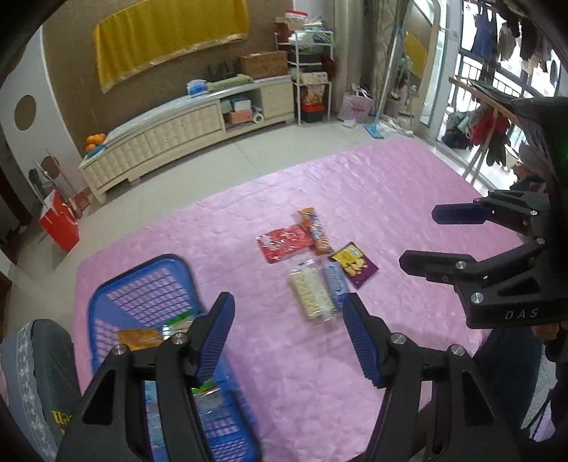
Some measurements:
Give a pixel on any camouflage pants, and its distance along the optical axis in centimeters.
I can't find the camouflage pants in this picture.
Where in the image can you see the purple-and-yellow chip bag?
x=355, y=265
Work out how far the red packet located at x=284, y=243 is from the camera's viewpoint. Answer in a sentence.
Relative to the camera, the red packet located at x=284, y=243 sits at a depth of 37.8 cm.
